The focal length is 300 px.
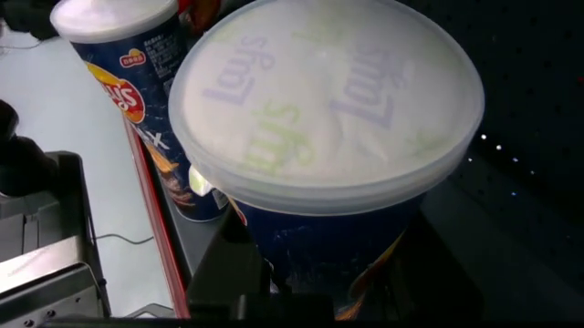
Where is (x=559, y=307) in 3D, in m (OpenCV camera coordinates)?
(0.210, 0.111, 0.235)

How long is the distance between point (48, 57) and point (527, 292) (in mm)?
2920

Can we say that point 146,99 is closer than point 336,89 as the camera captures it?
No

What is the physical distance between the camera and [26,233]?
18.32 inches

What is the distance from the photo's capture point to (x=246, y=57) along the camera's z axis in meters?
0.066

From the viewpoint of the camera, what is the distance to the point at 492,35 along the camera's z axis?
0.242m

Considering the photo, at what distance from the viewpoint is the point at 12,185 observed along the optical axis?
0.488 metres

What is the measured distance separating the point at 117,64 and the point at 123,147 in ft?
5.147

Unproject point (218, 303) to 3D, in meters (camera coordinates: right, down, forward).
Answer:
(-0.017, 0.032, 0.070)

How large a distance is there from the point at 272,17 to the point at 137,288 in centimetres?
130.1

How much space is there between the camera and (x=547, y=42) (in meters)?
0.210

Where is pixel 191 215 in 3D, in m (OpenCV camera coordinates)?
(-0.101, 0.049, 0.295)

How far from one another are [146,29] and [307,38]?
13.2 centimetres

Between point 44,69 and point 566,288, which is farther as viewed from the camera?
point 44,69

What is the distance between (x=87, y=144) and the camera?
157.6 cm

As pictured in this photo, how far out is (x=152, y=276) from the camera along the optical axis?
114.0cm

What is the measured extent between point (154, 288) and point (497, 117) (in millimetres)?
1211

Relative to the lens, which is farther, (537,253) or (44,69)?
(44,69)

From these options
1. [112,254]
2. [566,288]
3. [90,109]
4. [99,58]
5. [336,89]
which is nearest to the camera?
[336,89]

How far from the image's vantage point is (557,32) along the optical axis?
20.3cm

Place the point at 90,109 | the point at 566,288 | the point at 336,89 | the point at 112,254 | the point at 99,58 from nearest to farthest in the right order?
1. the point at 336,89
2. the point at 99,58
3. the point at 566,288
4. the point at 112,254
5. the point at 90,109

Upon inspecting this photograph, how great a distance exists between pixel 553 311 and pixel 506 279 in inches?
1.34

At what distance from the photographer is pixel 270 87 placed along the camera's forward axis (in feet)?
0.199
